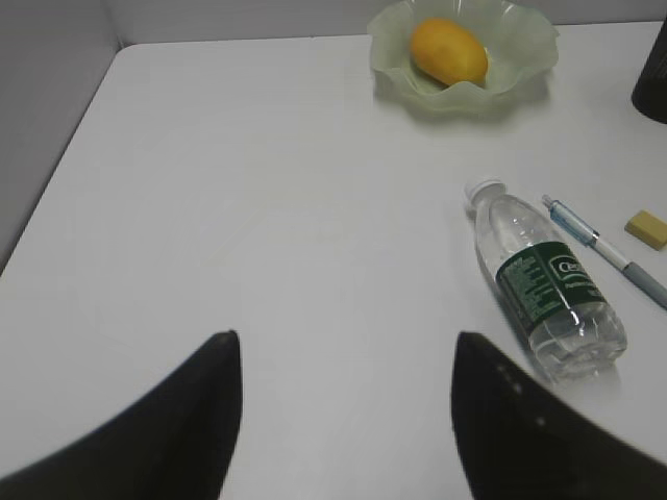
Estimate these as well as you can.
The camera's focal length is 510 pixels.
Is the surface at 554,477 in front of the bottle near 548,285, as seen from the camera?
yes
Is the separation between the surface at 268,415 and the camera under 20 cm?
no
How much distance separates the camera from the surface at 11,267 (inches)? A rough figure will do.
18 in
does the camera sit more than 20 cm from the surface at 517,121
yes
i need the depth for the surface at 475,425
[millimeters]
102 mm
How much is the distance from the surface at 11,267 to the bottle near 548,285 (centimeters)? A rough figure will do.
44 cm
